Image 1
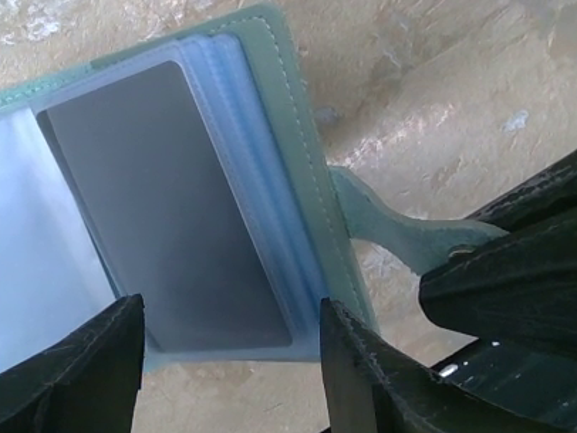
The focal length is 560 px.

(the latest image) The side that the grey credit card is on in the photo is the left.
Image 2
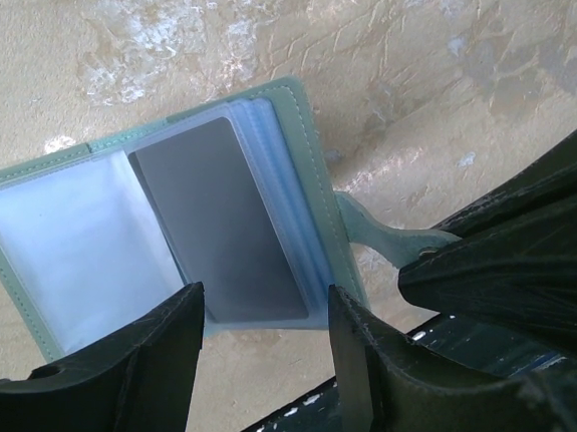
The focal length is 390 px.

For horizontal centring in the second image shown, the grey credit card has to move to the right.
